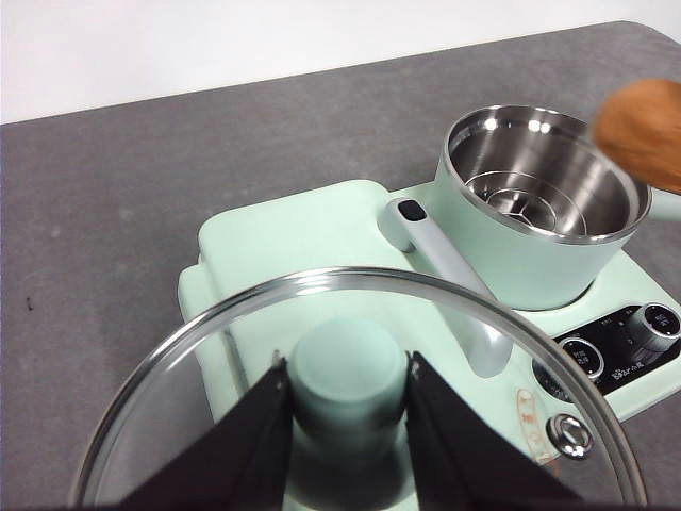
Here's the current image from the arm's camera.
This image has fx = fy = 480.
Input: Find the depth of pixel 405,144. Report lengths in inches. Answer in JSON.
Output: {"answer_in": 23.9}
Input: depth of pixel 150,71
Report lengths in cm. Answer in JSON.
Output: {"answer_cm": 60.6}
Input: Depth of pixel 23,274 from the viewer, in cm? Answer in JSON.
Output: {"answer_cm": 43.8}
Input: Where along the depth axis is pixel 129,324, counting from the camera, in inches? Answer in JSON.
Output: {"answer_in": 16.3}
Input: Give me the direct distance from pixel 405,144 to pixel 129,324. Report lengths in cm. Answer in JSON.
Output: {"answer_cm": 37.9}
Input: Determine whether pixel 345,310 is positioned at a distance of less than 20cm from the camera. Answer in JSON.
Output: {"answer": false}
